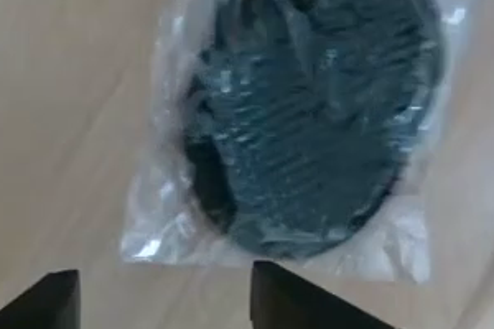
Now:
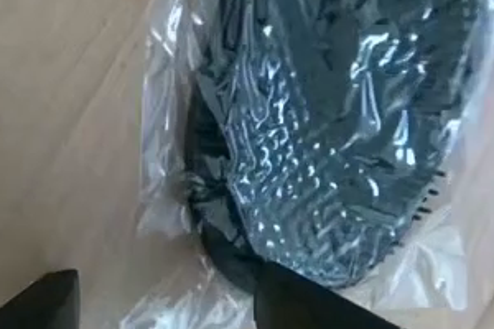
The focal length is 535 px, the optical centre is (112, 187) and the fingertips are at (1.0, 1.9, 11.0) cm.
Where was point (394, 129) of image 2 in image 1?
[357, 119]
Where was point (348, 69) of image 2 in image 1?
[318, 70]
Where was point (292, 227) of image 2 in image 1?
[267, 185]
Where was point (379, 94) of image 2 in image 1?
[344, 91]
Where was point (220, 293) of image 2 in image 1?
[218, 239]
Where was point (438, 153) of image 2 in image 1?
[399, 144]
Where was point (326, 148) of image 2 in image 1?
[299, 127]
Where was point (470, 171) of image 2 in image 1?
[436, 169]
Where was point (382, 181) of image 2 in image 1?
[348, 161]
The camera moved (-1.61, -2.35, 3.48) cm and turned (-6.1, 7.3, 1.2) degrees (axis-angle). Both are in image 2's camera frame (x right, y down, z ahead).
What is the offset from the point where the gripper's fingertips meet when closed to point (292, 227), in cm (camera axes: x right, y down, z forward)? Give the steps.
In image 1: (267, 185)
Lens distortion: small
Without the rotation = (267, 185) rotated by (6.1, -7.3, -1.2) degrees = (195, 126)
Disparity in y = 126 - 227 = -101 px
Pixels from centre = 126 - 187 = -61 px
Depth = (focal length * move down - pixels from centre * move ahead) / disparity = (535 * (-2.35) - (-61) * 3.48) / (-101) = (-1257.25 - (-212.28)) / (-101) = -1044.97 / (-101) = 10.3 cm
Right of the camera = (x - centre x) * depth / focal length = (292 - 112) * 10.3 / 535 = 3.5 cm
Down from the camera = (y - centre y) * depth / focal length = (227 - 187) * 10.3 / 535 = 0.8 cm
From the fingertips = (right, down, depth) - fingertips = (3.5, 0.8, 10.3) - (1.0, 1.9, 11.0) = (2.5, -1.1, -0.7) cm
Would closing now pinch that exact spot? maybe
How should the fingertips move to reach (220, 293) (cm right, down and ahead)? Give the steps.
In image 1: (218, 239)
Lens distortion: small
Without the rotation = (218, 239) rotated by (6.1, -7.3, -1.2) degrees = (149, 180)
Disparity in y = 180 - 293 = -113 px
Pixels from centre = 180 - 187 = -7 px
Depth = (focal length * move down - pixels from centre * move ahead) / disparity = (535 * (-2.35) - (-7) * 3.48) / (-113) = (-1257.25 - (-24.36)) / (-113) = -1232.89 / (-113) = 10.9 cm
Right of the camera = (x - centre x) * depth / focal length = (220 - 112) * 10.9 / 535 = 2.2 cm
Down from the camera = (y - centre y) * depth / focal length = (293 - 187) * 10.9 / 535 = 2.2 cm
From the fingertips = (right, down, depth) - fingertips = (2.2, 2.2, 10.9) - (1.0, 1.9, 11.0) = (1.2, 0.3, -0.1) cm
Would closing now pinch that exact spot? yes
